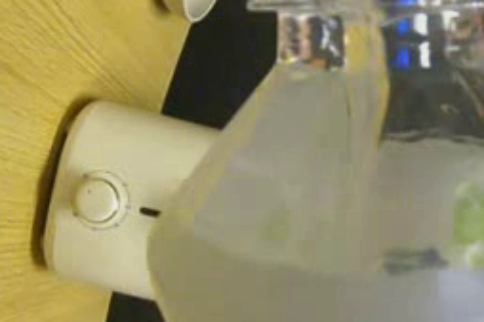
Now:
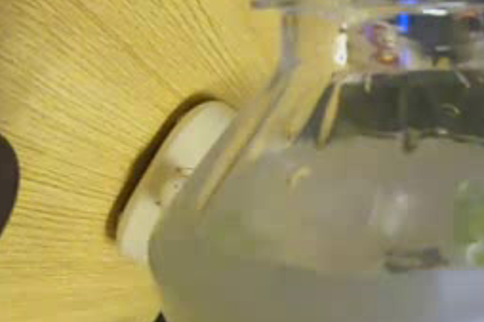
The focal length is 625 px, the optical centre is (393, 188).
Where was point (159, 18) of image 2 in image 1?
[24, 28]
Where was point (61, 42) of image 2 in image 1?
out of view
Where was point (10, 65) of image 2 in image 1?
out of view
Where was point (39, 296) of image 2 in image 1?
out of view
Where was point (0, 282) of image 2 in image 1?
out of view
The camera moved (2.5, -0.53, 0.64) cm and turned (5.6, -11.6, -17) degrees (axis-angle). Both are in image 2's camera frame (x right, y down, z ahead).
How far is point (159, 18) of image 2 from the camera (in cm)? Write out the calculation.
Same point in image 1: (24, 28)
Lens distortion: too large to triangulate
Depth ≈ 30.9 cm
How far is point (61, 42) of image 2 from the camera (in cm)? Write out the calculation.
Same point in image 1: out of view, so can't triangulate
Depth ≈ 25.2 cm
